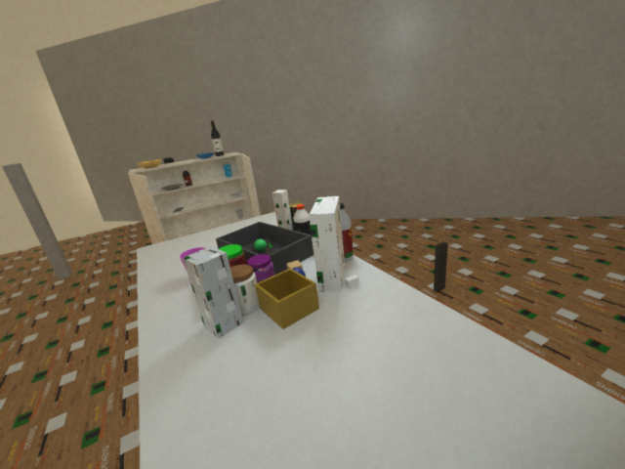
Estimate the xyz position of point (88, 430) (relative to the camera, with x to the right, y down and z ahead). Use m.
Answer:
(-1.078, 0.942, 1.442)

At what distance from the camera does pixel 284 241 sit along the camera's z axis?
113.5cm

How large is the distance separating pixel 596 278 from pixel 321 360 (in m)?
2.435

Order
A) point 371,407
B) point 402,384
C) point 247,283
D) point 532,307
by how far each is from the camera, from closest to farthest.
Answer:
point 371,407 → point 402,384 → point 247,283 → point 532,307

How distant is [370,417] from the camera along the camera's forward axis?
47.9cm

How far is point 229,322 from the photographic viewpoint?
711 mm

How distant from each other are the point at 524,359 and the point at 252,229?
938mm

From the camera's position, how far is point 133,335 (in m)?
2.084

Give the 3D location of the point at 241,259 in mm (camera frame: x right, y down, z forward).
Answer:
(-209, 74, 888)

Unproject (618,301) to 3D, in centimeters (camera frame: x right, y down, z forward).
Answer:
(187.9, 41.1, 184.1)

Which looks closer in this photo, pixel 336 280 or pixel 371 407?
pixel 371 407

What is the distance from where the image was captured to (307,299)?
0.725m

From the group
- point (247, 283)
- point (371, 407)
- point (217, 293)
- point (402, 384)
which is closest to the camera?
point (371, 407)

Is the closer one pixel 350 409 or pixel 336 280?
pixel 350 409

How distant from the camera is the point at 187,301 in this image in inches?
34.00

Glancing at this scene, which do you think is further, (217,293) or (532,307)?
(532,307)

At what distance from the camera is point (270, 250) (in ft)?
3.410

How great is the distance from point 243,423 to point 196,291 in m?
0.303

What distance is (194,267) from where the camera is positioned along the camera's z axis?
0.637m

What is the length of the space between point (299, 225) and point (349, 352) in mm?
596

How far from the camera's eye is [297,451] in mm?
443

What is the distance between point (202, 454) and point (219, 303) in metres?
0.290

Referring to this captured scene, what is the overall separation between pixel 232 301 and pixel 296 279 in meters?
0.175
